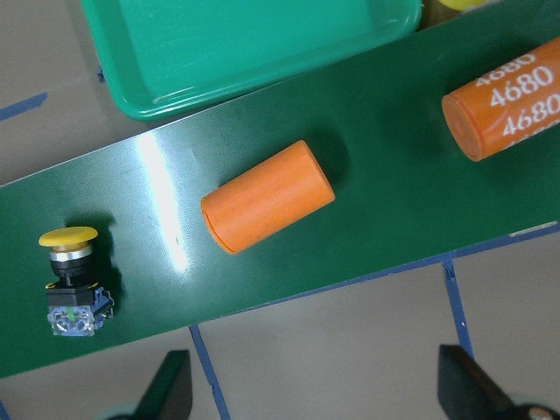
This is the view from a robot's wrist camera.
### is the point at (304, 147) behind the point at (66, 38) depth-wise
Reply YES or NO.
NO

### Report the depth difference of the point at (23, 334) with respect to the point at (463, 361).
Compared with the point at (463, 361), the point at (23, 334) is farther from the lens by 20.5 cm.

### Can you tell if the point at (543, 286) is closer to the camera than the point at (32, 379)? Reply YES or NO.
YES

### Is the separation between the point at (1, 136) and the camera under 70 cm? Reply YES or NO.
YES

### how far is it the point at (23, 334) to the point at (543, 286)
As the crow flies, the point at (23, 334) to the point at (543, 286) is 44.9 cm.

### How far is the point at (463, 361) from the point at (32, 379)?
Taking depth into account, the point at (463, 361) and the point at (32, 379) are 45.8 cm apart.

